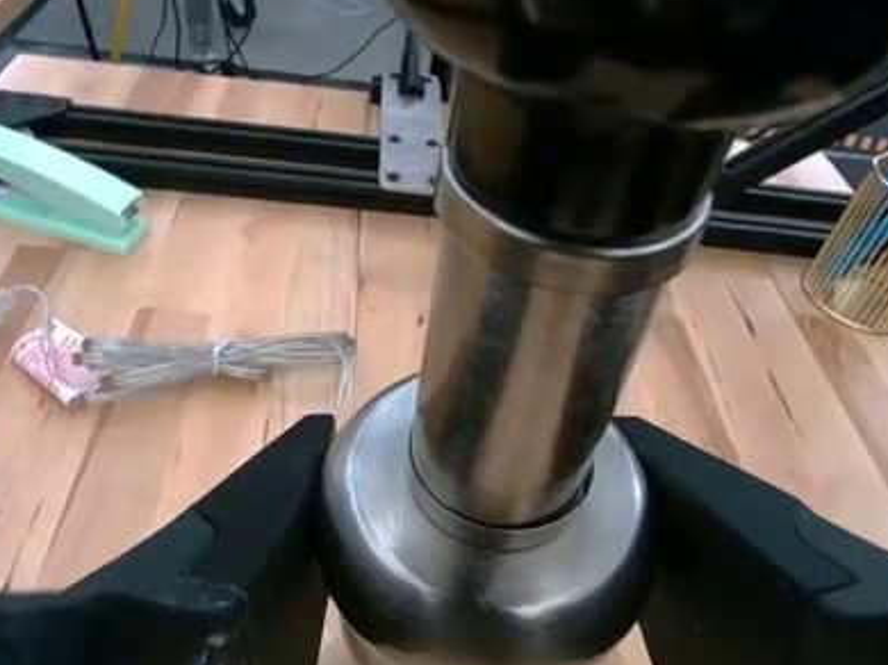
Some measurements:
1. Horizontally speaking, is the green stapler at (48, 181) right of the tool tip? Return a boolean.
False
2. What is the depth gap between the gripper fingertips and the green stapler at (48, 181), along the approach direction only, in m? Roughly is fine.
Something like 0.31 m.
